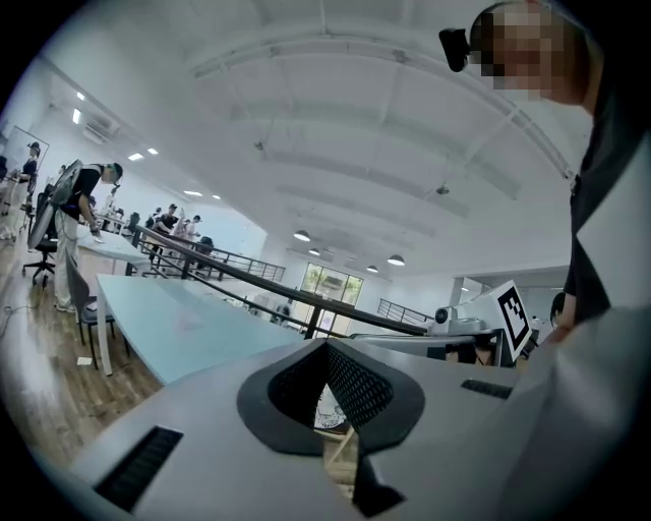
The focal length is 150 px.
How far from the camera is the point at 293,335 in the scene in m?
1.01

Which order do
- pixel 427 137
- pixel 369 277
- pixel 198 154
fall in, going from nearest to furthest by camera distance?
1. pixel 427 137
2. pixel 198 154
3. pixel 369 277

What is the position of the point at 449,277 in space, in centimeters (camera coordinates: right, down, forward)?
(365.7, 47.2, 380.2)

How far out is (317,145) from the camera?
9.468 feet

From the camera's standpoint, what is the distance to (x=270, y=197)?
17.148 feet

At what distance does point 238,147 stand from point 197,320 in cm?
400.5

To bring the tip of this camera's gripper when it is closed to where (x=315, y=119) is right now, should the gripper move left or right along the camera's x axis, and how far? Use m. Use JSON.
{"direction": "left", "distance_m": 0.172}

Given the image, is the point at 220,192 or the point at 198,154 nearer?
the point at 198,154

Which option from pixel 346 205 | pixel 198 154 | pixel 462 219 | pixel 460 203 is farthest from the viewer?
pixel 346 205

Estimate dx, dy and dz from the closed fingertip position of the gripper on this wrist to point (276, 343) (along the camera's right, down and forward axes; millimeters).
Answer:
(-297, 433, 713)

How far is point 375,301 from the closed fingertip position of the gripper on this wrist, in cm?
740.8

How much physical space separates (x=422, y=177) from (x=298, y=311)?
884.8cm

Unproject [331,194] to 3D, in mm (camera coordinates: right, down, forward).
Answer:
(187, -2069, 4544)

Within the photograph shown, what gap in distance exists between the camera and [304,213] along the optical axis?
6.16m

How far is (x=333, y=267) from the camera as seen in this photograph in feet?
24.26

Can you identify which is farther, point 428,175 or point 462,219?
point 462,219

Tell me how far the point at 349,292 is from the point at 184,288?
6.62 m

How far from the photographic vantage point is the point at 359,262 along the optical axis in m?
7.34

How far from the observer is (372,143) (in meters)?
2.44

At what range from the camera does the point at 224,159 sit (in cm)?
272.2

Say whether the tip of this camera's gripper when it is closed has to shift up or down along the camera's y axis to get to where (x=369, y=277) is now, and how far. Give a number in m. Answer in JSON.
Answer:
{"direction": "down", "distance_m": 0.718}

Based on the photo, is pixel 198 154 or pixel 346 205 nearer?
pixel 198 154

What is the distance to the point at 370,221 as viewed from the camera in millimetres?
5122

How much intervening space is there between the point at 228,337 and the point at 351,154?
12.075 feet

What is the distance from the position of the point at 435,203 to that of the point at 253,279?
4.29m

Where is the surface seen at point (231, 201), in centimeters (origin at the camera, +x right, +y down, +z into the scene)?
(-252.2, -160.2, 361.8)

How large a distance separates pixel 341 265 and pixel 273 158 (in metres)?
5.24
